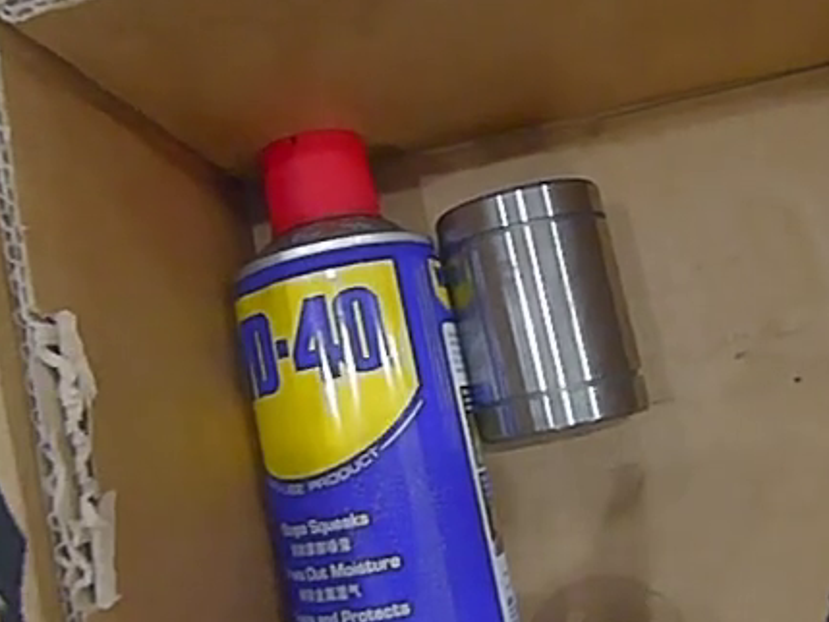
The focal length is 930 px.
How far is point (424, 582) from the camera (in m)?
0.25
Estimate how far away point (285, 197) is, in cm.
26.6
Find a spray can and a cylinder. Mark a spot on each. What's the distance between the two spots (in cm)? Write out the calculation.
Spray can: at (404, 617), depth ≈ 24.6 cm
Cylinder: at (532, 282), depth ≈ 25.6 cm
Difference in the image plane ≈ 9.6 cm
Depth difference = 25.6 − 24.6 = 1.0 cm
Total distance = √(difference in the image plane² + depth difference²) = √(9.6² + 1.0²) = 9.7 cm
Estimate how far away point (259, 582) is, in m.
0.26
